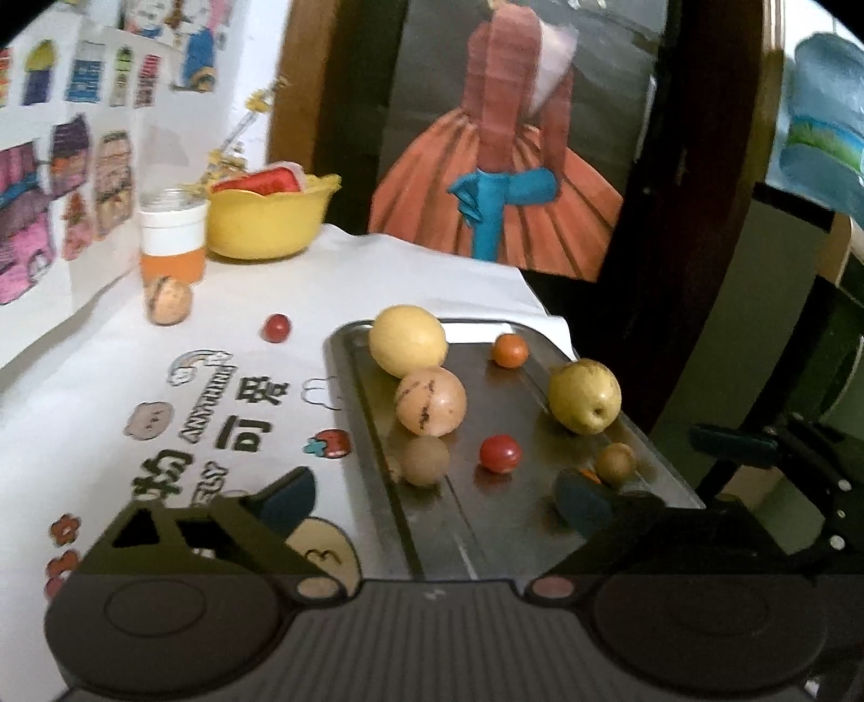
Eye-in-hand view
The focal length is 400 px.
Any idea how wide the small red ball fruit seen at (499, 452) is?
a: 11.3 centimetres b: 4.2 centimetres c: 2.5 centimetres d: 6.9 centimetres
c: 2.5 centimetres
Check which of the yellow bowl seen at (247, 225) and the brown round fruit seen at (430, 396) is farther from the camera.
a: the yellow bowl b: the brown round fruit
a: the yellow bowl
